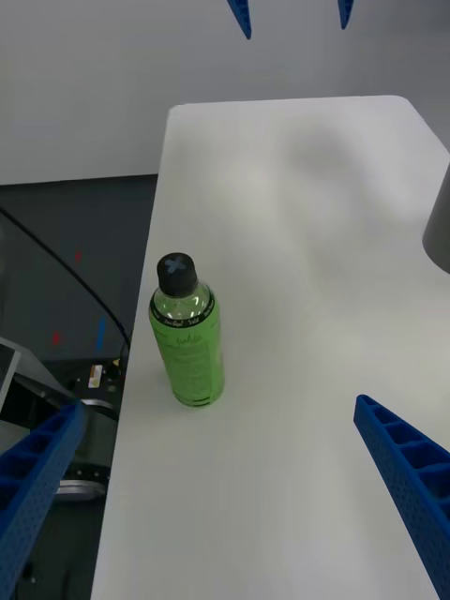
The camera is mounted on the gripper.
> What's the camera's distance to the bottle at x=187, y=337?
I'd say 313 millimeters.
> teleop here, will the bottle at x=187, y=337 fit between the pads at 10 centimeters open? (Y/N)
Y.
